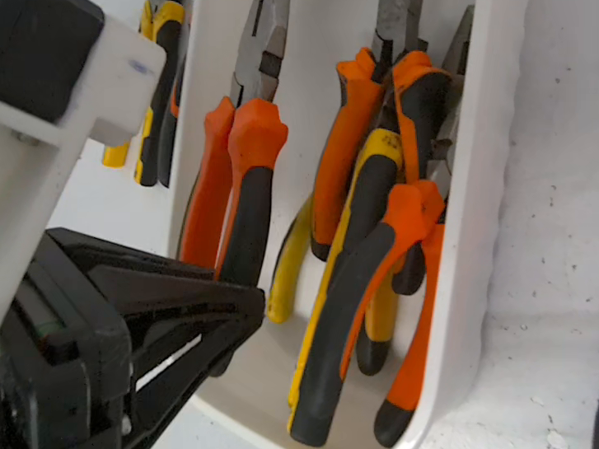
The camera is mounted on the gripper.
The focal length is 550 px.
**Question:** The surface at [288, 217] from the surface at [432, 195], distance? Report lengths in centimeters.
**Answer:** 12.8

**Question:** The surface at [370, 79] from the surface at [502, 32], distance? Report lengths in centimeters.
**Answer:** 6.6

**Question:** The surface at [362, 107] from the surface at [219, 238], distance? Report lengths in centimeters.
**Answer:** 8.4

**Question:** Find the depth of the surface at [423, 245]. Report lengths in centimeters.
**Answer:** 22.2

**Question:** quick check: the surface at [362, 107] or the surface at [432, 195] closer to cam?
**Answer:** surface at [432, 195]

